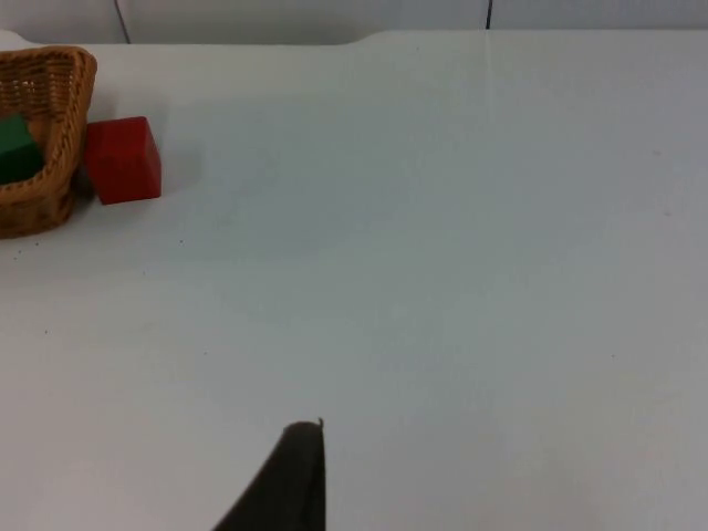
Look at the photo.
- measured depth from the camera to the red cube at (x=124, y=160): 53.7 cm
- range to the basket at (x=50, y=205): 52.5 cm
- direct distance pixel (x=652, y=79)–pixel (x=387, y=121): 26.0 cm
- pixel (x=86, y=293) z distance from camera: 50.9 cm
